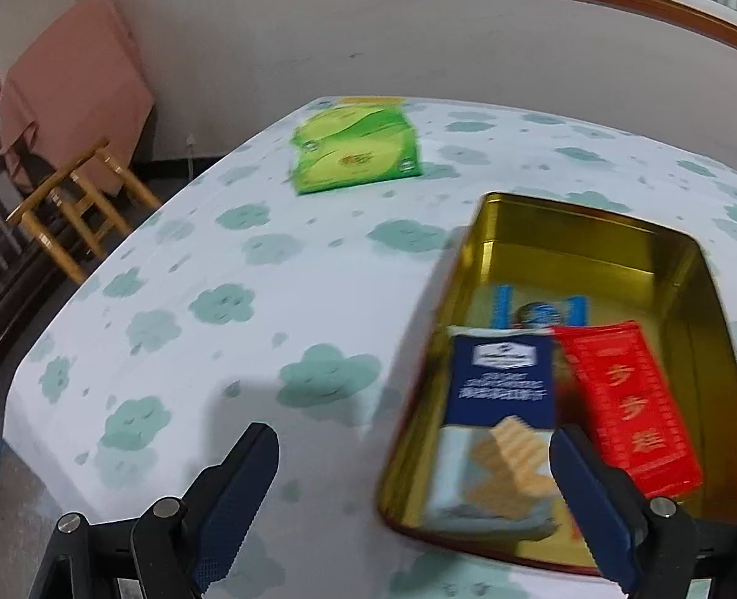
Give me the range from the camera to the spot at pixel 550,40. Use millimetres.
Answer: Depth: 855mm.
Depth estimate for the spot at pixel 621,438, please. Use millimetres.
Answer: I'd say 139mm.
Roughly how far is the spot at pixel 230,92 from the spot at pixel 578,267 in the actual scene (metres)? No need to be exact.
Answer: Around 1.80m, point to point.
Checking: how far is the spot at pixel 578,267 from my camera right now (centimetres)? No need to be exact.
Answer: The depth is 26cm.
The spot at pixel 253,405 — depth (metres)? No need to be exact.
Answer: Roughly 0.23m.
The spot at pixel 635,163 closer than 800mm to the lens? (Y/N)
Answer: Y
